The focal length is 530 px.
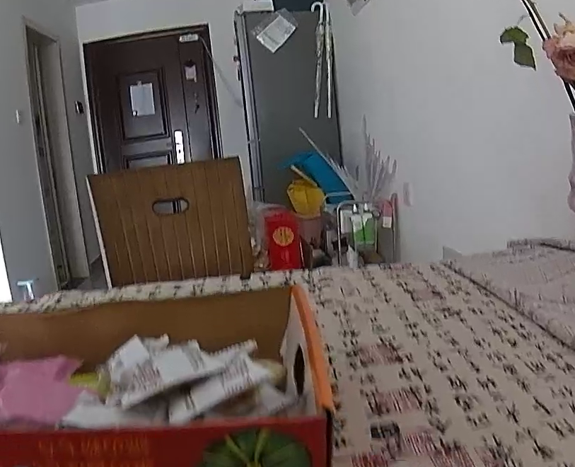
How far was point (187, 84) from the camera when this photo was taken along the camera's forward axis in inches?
182.60

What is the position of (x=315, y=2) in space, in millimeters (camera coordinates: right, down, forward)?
(210, -1441, 3048)

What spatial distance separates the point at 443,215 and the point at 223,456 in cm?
153.3

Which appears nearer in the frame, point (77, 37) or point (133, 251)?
point (133, 251)

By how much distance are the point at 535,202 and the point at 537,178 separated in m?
0.054

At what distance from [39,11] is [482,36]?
3.439 meters

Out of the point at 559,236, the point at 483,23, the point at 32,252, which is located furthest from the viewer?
the point at 32,252

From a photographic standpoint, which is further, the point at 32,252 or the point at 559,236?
the point at 32,252

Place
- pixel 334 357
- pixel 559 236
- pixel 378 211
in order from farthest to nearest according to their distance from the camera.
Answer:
pixel 378 211 → pixel 559 236 → pixel 334 357

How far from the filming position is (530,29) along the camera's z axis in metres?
0.998

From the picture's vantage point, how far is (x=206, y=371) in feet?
0.900

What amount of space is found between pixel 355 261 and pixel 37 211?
2191mm

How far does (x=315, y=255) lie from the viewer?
2255mm

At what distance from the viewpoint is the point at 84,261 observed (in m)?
3.930

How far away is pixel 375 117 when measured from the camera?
2351 millimetres

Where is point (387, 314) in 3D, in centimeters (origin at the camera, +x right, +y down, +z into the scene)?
(11.0, 8.5, 56.5)

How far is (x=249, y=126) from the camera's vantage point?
10.277ft

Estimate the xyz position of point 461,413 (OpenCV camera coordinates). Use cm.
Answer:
(12.8, 12.2, 34.7)

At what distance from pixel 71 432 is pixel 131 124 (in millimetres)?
4737

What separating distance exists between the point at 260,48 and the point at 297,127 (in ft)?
1.719

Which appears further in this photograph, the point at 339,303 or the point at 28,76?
the point at 28,76

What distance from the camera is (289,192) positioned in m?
2.849

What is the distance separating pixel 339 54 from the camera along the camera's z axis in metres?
2.867
